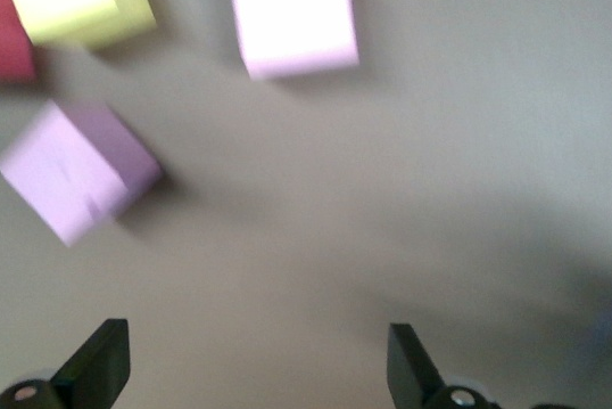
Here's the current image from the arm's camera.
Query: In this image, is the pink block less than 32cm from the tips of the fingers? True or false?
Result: True.
